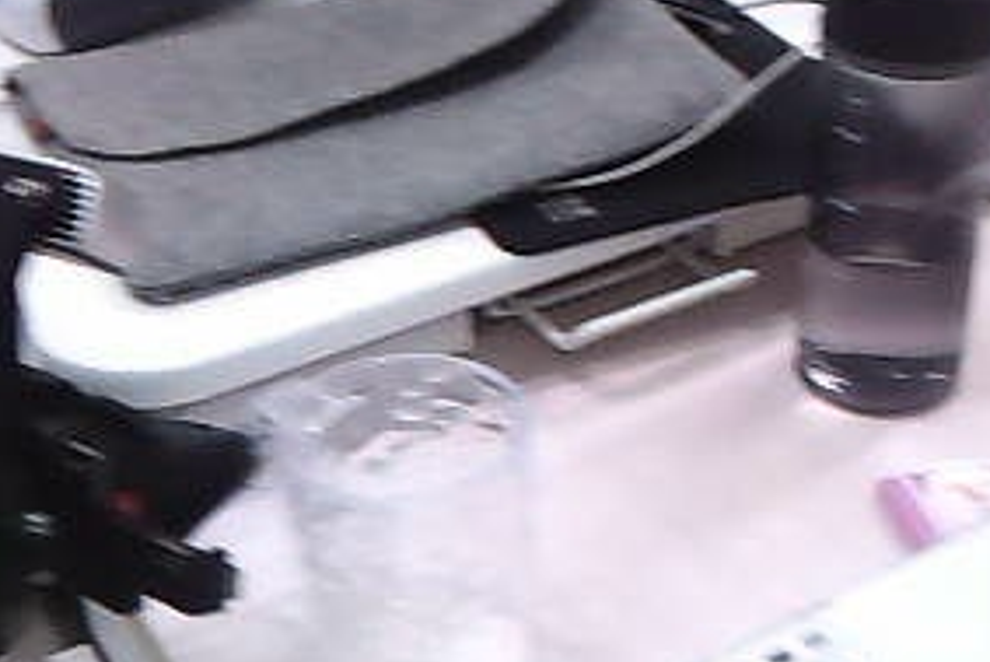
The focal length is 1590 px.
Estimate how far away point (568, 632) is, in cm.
54.5
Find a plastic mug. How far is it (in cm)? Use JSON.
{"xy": [435, 614], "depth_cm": 48.6}
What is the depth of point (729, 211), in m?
0.67
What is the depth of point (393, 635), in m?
0.49
